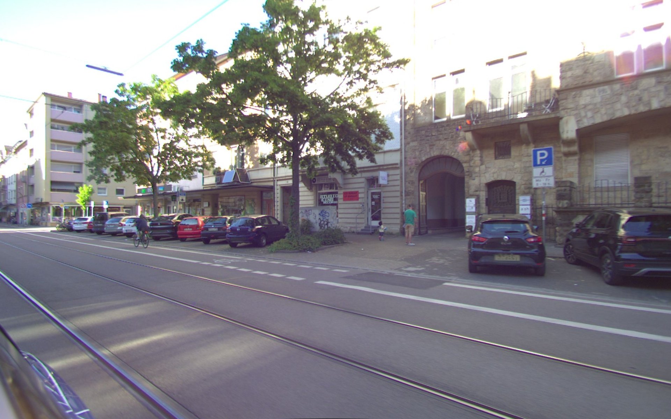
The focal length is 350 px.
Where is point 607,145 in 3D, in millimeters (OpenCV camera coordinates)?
(10741, -2354, 13509)

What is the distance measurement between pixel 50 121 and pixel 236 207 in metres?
36.5

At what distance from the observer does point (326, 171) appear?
2101 cm

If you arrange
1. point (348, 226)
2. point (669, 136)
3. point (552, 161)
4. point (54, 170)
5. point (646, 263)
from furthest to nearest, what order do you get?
point (54, 170)
point (348, 226)
point (669, 136)
point (552, 161)
point (646, 263)

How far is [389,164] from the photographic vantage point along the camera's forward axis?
1935cm

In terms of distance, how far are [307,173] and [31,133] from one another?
193 ft

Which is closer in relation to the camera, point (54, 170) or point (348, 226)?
point (348, 226)

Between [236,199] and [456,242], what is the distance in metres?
21.0

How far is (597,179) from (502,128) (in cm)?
405

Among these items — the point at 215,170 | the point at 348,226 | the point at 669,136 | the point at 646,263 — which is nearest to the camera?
the point at 646,263

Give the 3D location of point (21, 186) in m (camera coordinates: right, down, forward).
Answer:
(-56.42, -3.78, 63.65)

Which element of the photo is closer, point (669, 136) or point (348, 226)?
point (669, 136)

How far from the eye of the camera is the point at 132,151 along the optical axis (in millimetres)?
23552

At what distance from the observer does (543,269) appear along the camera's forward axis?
26.0 feet

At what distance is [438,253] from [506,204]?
5419 millimetres

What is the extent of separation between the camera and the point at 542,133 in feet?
48.3

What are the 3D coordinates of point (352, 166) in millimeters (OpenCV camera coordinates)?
(1189, -2133, 18300)

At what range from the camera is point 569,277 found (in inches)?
318

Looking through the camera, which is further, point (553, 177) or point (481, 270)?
point (553, 177)

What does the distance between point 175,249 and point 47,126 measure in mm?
44871

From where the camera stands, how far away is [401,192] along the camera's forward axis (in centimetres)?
1905

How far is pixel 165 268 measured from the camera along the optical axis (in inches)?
399

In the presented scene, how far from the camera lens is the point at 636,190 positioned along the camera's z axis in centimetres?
1273
